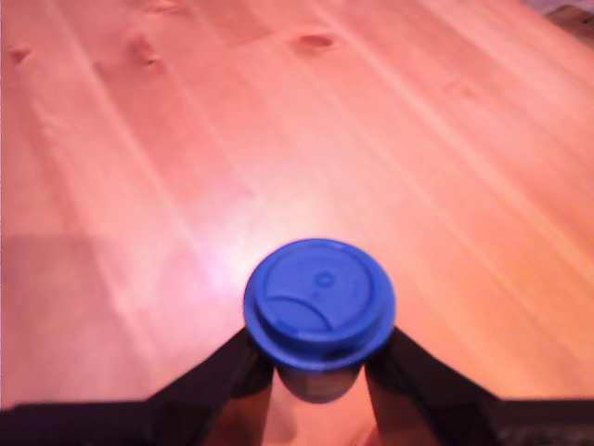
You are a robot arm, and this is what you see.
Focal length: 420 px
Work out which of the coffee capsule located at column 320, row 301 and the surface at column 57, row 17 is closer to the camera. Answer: the coffee capsule located at column 320, row 301
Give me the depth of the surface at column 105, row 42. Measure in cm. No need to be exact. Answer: around 33 cm
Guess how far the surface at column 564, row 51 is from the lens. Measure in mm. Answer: around 351 mm
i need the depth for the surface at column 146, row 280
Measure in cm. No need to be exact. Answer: around 22 cm
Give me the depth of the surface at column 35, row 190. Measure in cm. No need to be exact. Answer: around 25 cm
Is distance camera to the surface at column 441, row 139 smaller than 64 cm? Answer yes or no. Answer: yes
